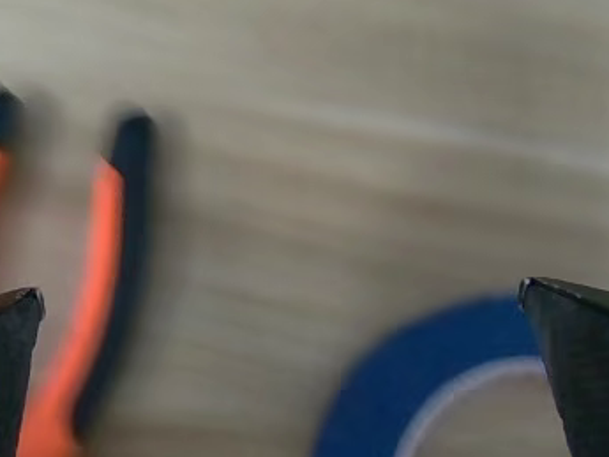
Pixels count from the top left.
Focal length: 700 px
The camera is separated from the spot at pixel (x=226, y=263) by 178 millimetres.
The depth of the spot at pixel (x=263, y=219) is 185 millimetres.
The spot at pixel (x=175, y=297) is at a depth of 170 millimetres.
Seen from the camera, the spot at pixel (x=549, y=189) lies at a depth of 214 millimetres.
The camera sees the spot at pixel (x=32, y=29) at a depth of 186 millimetres.
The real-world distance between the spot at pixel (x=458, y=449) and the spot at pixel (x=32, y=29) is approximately 159 millimetres.
